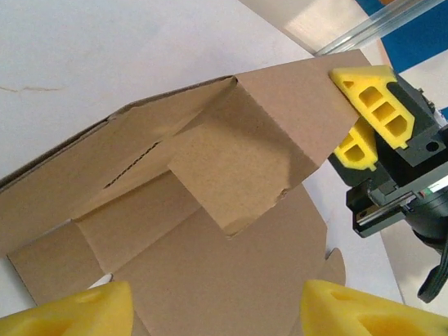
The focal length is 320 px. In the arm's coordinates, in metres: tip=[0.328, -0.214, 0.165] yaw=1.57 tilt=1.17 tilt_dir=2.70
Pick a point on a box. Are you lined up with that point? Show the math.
Box: pixel (176, 197)
Where the gripper would land if lowered vertically: (35, 331)
Gap right in the picture ≈ 0.093 m
Gap up in the picture ≈ 0.118 m
Picture right, in the arm's axes = (cos(yaw), sin(yaw)) = (cos(1.57), sin(1.57)) = (0.001, 1.000)
Picture up, in the arm's axes = (-sin(yaw), cos(yaw)) = (-1.000, 0.001)
Move = gap right × picture right + gap up × picture up = 0.093 × (0.001, 1.000) + 0.118 × (-1.000, 0.001) = (-0.118, 0.093) m
Goal = tip + move = (0.328, -0.214) + (-0.118, 0.093) = (0.210, -0.121) m
Distance to move = √((-0.118)² + 0.093²) = 0.150 m
Lined up (within 0.02 m)? 0.150 ≥ 0.02, so no
